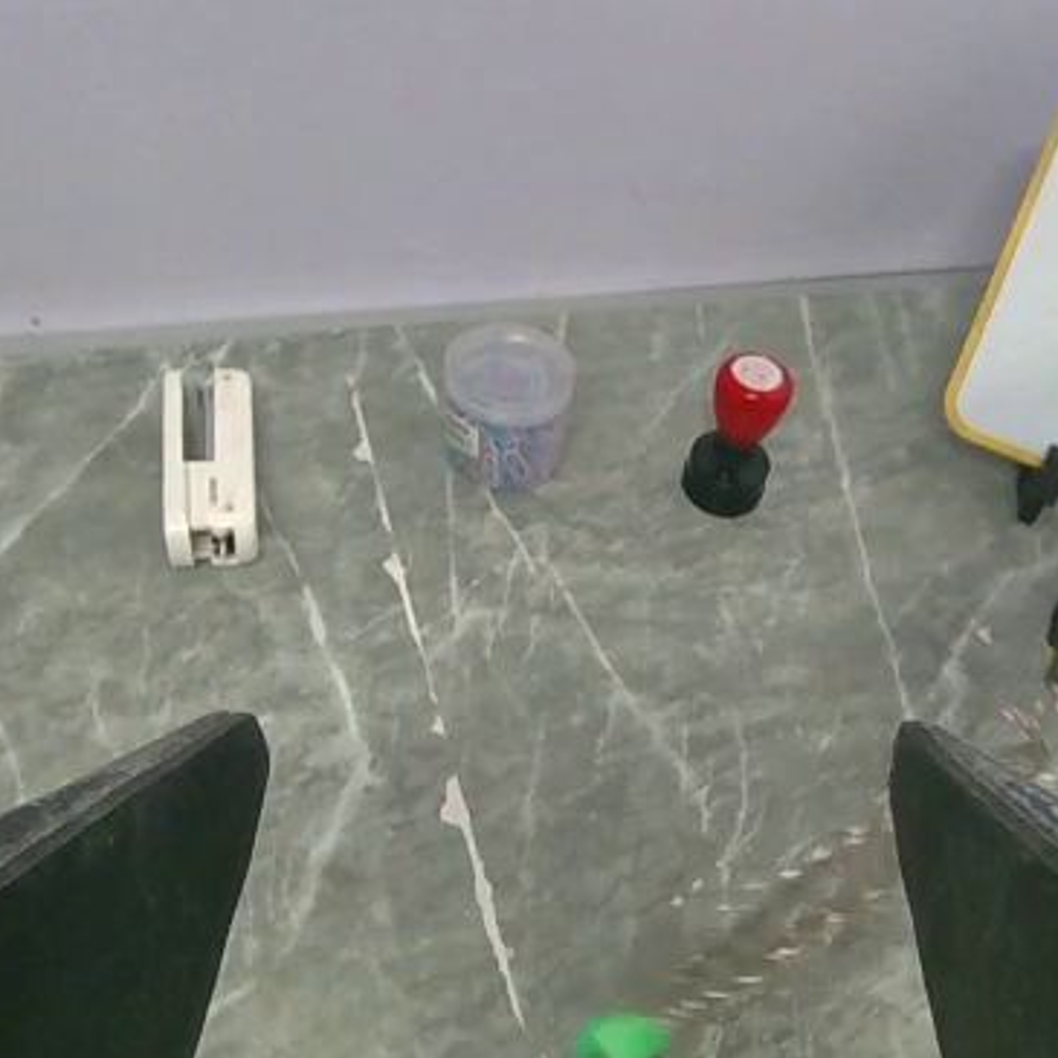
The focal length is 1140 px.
Say right or left: which way should the white clip move to be centred horizontally in this photo?
Right.
In this gripper camera view, is the white clip too wide to fit between fingers that open to 6cm? Write 1 for yes and 0 for no.
0
